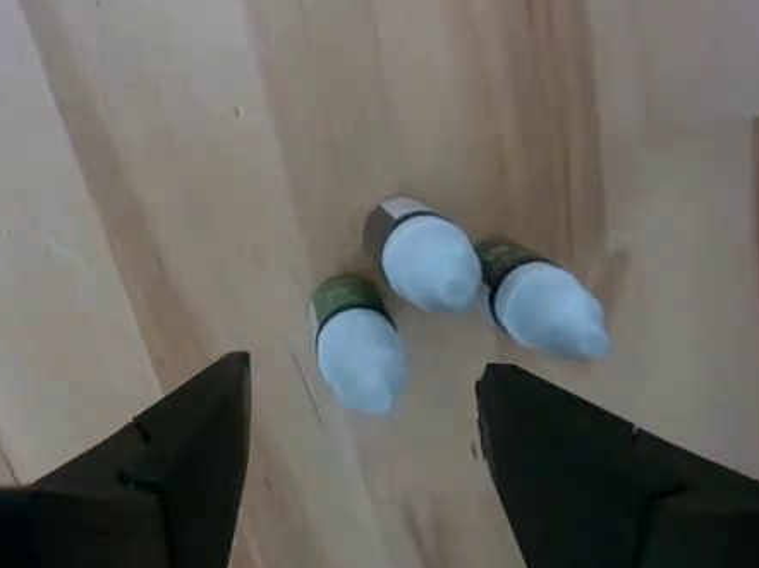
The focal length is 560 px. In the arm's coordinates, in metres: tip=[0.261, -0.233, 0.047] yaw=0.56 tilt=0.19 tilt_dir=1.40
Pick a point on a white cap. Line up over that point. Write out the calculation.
White cap: pixel (359, 345)
Going straight down, the gripper lands at: (372, 379)
Error right in the picture ≈ -0.002 m
Error up in the picture ≈ 0.007 m
Picture right, in the arm's axes = (cos(yaw), sin(yaw)) = (cos(0.56), sin(0.56)) = (0.847, 0.531)
Picture up, in the arm's axes = (-sin(yaw), cos(yaw)) = (-0.531, 0.847)
Move = error right × picture right + error up × picture up = -0.002 × (0.847, 0.531) + 0.007 × (-0.531, 0.847) = (-0.005, 0.005) m
New position = tip + move = (0.261, -0.233) + (-0.005, 0.005) = (0.256, -0.228) m
Length of the move = √((-0.005)² + 0.005²) = 0.007 m
Lined up to begin with (within 0.02 m)? 0.007 < 0.02, so yes
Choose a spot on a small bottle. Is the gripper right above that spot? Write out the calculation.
Small bottle: pixel (543, 309)
Going straight down, the gripper lands at: (372, 379)
Error right in the picture ≈ 0.032 m
Error up in the picture ≈ 0.014 m
Picture right, in the arm's axes = (cos(yaw), sin(yaw)) = (cos(0.56), sin(0.56)) = (0.847, 0.531)
Picture up, in the arm's axes = (-sin(yaw), cos(yaw)) = (-0.531, 0.847)
Move = error right × picture right + error up × picture up = 0.032 × (0.847, 0.531) + 0.014 × (-0.531, 0.847) = (0.020, 0.029) m
New position = tip + move = (0.261, -0.233) + (0.020, 0.029) = (0.281, -0.204) m
Length of the move = √(0.020² + 0.029²) = 0.035 m
Lined up (within 0.02 m)? 0.035 ≥ 0.02, so no
